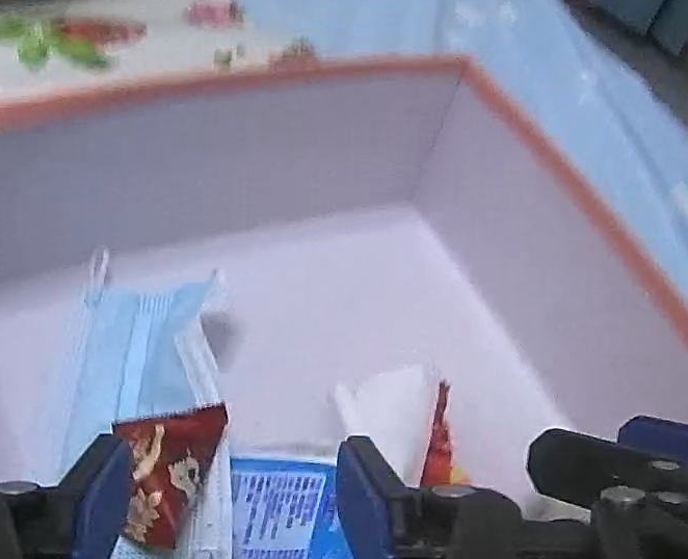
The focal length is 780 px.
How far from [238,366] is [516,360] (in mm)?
164

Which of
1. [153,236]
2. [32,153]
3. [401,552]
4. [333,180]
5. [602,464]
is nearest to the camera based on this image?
[401,552]

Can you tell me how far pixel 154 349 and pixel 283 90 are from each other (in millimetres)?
147

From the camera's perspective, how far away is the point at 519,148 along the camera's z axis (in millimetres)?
417

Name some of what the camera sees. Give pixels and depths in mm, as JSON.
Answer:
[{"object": "blue printed packet", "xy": [299, 556], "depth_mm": 270}, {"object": "white tissue", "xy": [388, 405], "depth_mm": 336}, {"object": "blue face mask", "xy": [133, 338], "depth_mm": 391}, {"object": "open box", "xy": [455, 70], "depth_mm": 436}, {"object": "red patterned pouch", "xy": [169, 462], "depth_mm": 282}]

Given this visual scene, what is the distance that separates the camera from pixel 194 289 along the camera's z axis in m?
0.401

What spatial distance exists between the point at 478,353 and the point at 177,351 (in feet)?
0.575

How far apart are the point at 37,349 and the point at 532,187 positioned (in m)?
0.274

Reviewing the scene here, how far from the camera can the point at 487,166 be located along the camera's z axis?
0.443 metres

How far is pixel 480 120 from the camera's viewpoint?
43.9cm

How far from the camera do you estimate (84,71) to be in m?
0.481

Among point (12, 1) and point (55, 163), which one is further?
point (12, 1)

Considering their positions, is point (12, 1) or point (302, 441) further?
point (12, 1)

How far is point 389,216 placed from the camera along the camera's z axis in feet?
1.640

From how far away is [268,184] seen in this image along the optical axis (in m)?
0.433

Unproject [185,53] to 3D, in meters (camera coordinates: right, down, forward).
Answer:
(-0.112, -0.163, 0.536)

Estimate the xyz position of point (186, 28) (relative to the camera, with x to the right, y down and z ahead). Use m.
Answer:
(-0.117, -0.193, 0.566)

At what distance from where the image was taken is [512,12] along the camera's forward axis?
29.81 inches
